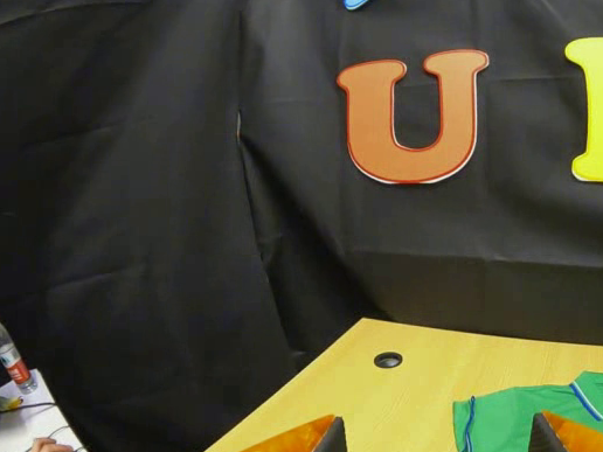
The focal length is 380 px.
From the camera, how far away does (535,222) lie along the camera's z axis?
1.734 ft

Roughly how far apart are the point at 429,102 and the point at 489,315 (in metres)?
0.482

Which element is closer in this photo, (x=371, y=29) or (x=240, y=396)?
(x=371, y=29)

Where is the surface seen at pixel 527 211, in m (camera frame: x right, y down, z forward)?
(0.367, -0.035, 0.535)

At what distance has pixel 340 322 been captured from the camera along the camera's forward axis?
0.865 metres

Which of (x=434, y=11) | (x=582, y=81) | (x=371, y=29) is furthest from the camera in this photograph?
(x=371, y=29)

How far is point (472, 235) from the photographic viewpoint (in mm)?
606

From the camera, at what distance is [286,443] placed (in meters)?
0.118

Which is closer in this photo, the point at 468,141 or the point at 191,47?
the point at 468,141

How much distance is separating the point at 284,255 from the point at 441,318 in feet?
1.264

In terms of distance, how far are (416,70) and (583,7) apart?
0.344 m

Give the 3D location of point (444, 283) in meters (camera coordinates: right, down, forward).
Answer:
(0.271, 0.124, 0.668)

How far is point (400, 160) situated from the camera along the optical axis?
67.1cm

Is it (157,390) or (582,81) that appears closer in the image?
(582,81)

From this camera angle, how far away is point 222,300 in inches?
31.74

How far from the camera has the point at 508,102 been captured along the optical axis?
53.0 centimetres

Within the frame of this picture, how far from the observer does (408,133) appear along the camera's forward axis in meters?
0.656

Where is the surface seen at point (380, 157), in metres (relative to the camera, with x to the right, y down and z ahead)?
(0.143, -0.151, 0.696)

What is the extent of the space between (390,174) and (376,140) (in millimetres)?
82

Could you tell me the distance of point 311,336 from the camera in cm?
90.0

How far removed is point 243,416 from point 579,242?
87.5 centimetres

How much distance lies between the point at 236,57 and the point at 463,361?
2.870ft

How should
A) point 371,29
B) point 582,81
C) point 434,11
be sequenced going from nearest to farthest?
point 582,81
point 434,11
point 371,29
